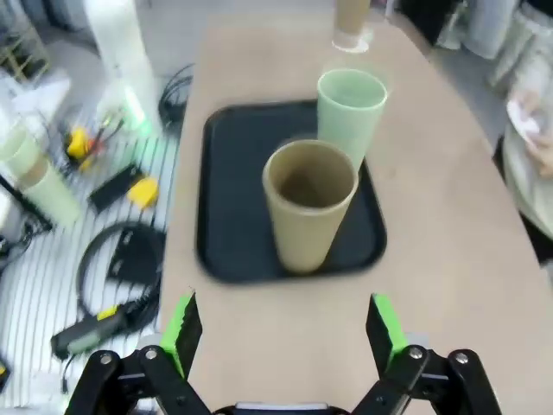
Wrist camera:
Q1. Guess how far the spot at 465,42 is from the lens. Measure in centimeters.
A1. The depth is 234.2 cm.

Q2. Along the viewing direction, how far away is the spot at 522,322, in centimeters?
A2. That's 34.2 cm.

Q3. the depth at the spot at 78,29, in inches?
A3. Depth: 116.4 in.

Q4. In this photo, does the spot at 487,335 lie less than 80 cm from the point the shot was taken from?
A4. yep

